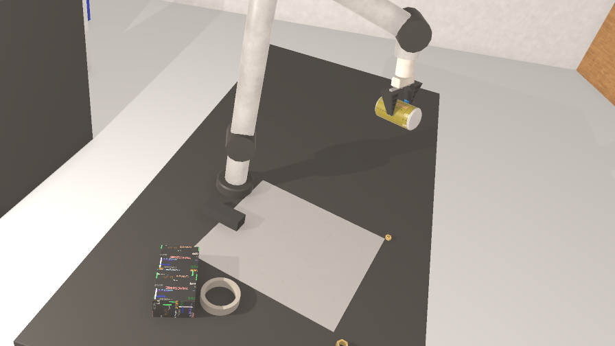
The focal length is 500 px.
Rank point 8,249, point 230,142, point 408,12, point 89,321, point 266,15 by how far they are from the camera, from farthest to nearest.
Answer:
1. point 8,249
2. point 230,142
3. point 408,12
4. point 266,15
5. point 89,321

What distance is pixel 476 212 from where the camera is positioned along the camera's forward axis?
2.788m

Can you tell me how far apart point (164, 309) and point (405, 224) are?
0.788m

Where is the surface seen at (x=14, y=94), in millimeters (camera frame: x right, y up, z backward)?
(-1148, 307, -1946)

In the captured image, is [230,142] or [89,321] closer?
[89,321]

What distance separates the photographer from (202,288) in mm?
1192

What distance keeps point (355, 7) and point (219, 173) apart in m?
0.646

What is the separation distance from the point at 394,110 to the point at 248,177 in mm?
486

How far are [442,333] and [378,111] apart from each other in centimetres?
112.1

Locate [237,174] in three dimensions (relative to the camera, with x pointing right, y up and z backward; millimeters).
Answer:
(-208, -3, -1472)

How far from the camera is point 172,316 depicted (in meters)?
1.138

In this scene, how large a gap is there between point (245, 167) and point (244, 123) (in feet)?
0.511

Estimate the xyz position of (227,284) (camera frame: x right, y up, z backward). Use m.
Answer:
(-0.197, -0.275, -1.228)

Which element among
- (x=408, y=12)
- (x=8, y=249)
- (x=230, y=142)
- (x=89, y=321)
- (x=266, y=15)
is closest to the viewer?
(x=89, y=321)

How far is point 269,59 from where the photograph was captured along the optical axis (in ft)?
7.569

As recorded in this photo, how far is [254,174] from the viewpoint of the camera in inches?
63.52

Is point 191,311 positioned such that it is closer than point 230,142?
Yes

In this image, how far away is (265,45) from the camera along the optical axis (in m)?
1.238

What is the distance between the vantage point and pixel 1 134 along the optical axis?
194.8cm

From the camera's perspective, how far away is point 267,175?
63.90 inches

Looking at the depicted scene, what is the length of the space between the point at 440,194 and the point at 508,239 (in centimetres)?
43.6

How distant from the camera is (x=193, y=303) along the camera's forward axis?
111.9 centimetres
